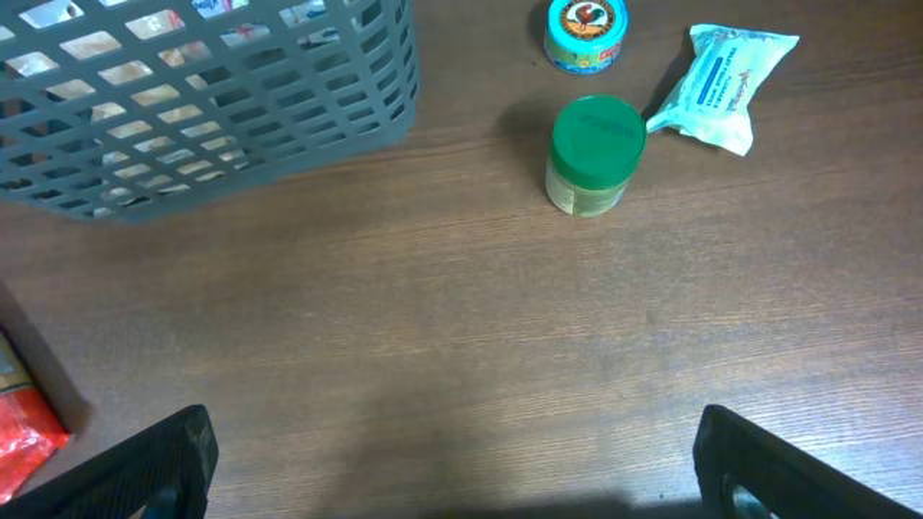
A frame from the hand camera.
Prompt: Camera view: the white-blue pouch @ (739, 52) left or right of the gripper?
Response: Right.

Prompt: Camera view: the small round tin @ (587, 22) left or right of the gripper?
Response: Right.

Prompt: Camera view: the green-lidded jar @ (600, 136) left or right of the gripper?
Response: Right.

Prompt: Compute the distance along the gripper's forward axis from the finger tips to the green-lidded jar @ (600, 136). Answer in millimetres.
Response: Approximately 271 mm.

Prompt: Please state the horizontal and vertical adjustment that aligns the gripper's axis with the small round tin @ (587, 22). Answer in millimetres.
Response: Right 116 mm, then up 91 mm.

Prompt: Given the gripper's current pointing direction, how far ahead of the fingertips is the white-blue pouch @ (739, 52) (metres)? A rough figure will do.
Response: Approximately 0.36 m.

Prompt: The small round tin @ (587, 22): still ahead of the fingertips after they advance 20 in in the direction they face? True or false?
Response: False.

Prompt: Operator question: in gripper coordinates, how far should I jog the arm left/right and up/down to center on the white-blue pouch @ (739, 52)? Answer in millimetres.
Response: Right 239 mm, then up 66 mm.

